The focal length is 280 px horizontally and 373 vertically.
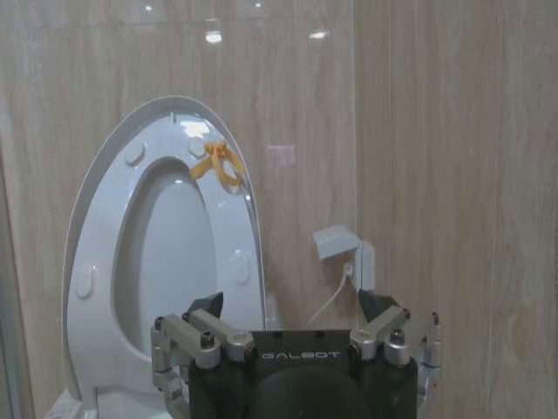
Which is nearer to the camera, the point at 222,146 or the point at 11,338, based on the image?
the point at 222,146

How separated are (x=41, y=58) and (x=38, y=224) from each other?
36.8cm

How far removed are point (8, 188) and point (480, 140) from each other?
1.185 meters

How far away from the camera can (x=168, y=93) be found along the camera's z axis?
2.754 feet

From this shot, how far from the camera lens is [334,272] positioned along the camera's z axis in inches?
35.58

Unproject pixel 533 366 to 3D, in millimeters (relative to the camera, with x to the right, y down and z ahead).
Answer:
(278, 127, 307)

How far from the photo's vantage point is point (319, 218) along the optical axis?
89.7 cm

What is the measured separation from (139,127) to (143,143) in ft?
0.139

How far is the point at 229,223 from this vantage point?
548 mm

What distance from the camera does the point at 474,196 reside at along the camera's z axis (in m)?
0.387

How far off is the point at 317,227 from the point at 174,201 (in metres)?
0.456

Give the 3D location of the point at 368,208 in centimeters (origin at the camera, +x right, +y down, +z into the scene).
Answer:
(24.5, -1.0, 79.0)

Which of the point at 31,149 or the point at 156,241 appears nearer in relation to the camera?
the point at 156,241

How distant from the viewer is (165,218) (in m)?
0.604

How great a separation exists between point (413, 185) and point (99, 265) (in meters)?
0.617

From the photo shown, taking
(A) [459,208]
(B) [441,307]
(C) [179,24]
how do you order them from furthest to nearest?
(C) [179,24] > (B) [441,307] > (A) [459,208]

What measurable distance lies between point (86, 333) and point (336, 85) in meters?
0.784

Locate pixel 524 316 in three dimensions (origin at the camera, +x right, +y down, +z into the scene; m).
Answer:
(0.276, 0.088, 0.316)

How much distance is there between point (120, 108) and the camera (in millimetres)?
837

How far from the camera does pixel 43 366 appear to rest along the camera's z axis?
2.823 feet

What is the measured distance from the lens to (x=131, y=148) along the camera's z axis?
1.912 feet

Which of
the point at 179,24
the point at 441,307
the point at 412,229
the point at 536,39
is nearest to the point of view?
the point at 536,39

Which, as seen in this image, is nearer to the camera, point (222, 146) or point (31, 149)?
point (222, 146)
